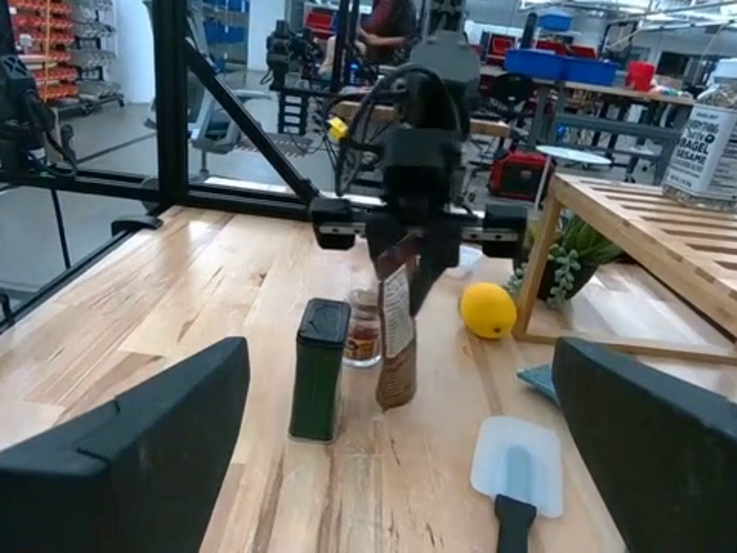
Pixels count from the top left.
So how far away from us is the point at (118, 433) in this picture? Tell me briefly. Along the camera's viewing axis, the point at (118, 433) is 0.063 metres out.
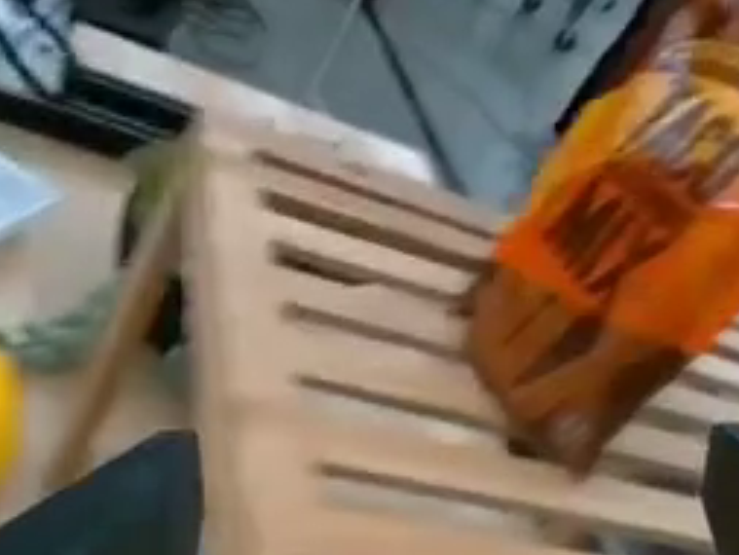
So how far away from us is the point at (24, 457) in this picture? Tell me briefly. Along the camera's viewing axis, the point at (24, 457) is 0.368 metres out.
